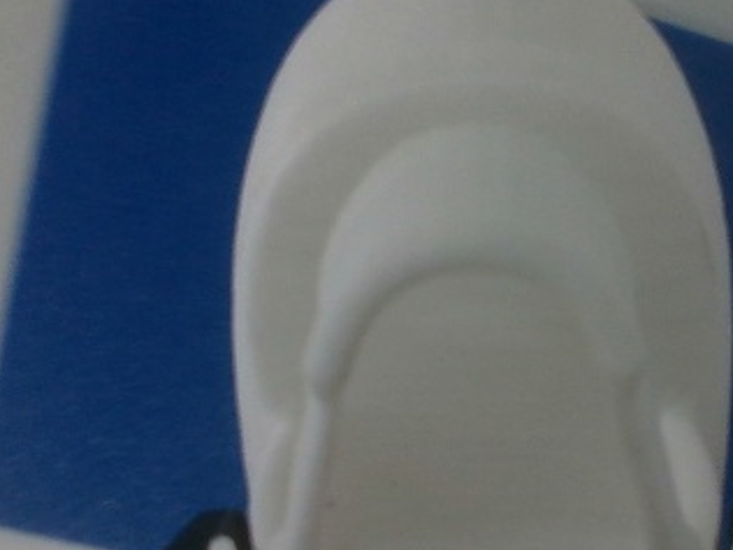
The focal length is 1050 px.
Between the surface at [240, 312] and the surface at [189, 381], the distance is 16 millimeters.
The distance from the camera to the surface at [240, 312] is 159 millimeters.
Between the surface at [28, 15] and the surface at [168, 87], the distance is 20 millimeters.
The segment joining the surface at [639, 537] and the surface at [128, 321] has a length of 83 millimeters.
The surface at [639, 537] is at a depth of 141 millimeters.
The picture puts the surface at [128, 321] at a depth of 165 millimeters.
